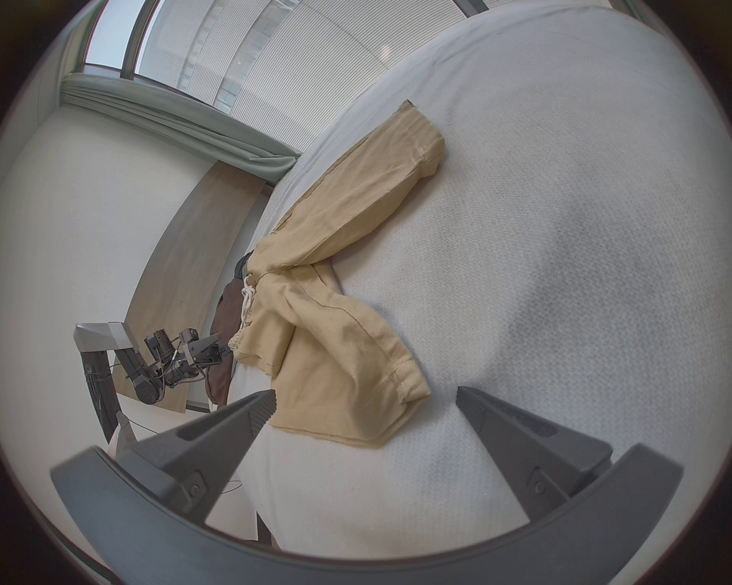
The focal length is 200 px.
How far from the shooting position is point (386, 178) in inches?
5.90

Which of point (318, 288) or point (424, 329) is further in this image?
point (318, 288)

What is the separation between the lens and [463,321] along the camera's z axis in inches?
3.59

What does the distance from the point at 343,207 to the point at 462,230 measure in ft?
0.361

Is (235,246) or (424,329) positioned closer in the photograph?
(424,329)

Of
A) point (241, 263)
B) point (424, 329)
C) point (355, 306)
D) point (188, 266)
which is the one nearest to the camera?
point (424, 329)

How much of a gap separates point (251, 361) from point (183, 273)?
896 mm

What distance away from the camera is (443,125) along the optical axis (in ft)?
0.474

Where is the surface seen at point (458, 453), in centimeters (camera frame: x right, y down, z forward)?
(4.2, 7.2, 6.9)

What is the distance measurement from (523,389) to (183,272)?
4.010 feet

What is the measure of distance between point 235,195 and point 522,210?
145.1 cm

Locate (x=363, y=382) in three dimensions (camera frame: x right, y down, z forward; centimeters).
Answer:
(0.0, 4.7, 9.9)

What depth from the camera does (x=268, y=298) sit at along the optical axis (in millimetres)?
207

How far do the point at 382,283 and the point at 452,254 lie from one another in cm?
5.3

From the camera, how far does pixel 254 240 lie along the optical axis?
0.837 m

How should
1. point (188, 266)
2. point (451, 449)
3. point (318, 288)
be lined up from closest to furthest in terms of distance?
point (451, 449) < point (318, 288) < point (188, 266)

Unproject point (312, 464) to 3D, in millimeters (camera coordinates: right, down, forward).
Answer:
(-43, 141, 129)

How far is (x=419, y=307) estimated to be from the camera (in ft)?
0.370

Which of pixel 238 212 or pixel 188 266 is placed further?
pixel 238 212

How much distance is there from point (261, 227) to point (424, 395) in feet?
3.152

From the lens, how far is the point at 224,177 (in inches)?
39.61

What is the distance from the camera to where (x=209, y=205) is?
92.7cm

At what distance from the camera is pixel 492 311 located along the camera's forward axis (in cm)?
8.2
